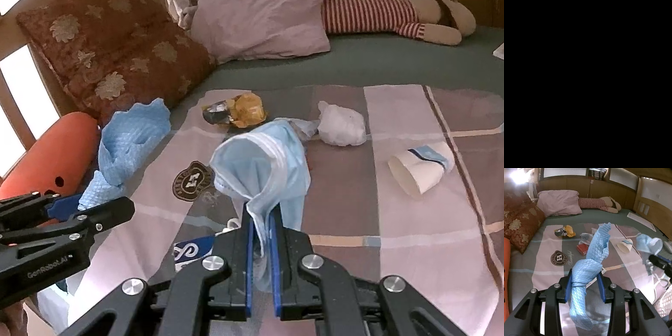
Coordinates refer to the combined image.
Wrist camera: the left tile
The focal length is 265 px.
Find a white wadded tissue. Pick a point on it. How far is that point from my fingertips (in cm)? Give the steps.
Where the fingertips would meet: at (266, 216), depth ~ 12.9 cm
White wadded tissue: at (342, 123), depth ~ 40.5 cm
Forward = object depth - fingertip depth = 40.5 - 12.9 = 27.6 cm
Right of the fingertips ~ 12.3 cm
Down from the fingertips ~ -6.9 cm
Distance = sqrt(forward**2 + right**2 + down**2) = sqrt(27.6**2 + 12.3**2 + (-6.9)**2) = 31.0 cm
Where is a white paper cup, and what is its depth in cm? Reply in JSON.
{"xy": [421, 168], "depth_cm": 30.5}
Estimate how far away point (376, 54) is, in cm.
73.2
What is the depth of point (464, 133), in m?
0.39
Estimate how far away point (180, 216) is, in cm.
37.1
